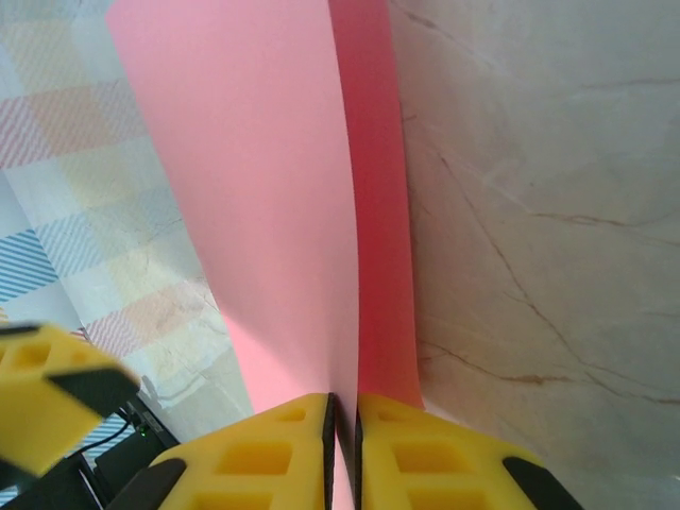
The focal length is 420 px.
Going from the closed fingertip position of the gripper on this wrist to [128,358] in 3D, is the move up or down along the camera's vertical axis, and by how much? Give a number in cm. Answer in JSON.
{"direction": "down", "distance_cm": 6.9}

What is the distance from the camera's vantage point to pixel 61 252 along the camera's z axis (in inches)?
17.95

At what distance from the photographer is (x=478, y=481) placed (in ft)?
0.18

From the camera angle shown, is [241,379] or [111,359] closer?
[111,359]

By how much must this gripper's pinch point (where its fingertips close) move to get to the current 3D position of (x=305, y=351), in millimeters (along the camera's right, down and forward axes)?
(-10, -7, 32)

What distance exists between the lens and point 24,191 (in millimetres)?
466

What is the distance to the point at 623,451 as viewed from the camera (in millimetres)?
66

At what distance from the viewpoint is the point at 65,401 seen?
0.14m

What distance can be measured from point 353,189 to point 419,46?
2.9cm

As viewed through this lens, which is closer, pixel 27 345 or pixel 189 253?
pixel 27 345

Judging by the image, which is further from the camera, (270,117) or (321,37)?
(270,117)

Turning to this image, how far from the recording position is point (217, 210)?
13.2 cm

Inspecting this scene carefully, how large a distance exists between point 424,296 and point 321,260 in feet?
0.09

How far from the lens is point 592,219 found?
0.06 m

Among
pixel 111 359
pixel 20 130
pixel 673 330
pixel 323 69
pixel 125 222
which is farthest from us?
pixel 20 130

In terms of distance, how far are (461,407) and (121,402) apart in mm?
115

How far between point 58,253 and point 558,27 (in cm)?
54.9

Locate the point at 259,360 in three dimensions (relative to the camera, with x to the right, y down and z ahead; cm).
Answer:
(-2.9, 4.0, 15.9)

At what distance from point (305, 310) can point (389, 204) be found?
50 mm

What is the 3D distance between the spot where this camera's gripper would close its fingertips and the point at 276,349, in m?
0.05

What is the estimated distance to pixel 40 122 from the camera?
0.26 m

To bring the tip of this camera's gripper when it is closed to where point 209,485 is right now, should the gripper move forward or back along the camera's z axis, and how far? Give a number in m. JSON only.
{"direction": "back", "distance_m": 0.036}

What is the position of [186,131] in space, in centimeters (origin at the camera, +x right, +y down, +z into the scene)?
(-4.5, -3.8, 12.5)

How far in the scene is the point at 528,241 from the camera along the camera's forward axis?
6.2 cm

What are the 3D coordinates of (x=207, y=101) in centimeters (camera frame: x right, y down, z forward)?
(-3.3, -4.1, 10.9)

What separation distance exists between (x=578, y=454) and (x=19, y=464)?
17.6 cm

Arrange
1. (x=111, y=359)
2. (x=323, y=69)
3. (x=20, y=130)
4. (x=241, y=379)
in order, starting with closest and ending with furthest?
(x=323, y=69) → (x=111, y=359) → (x=241, y=379) → (x=20, y=130)
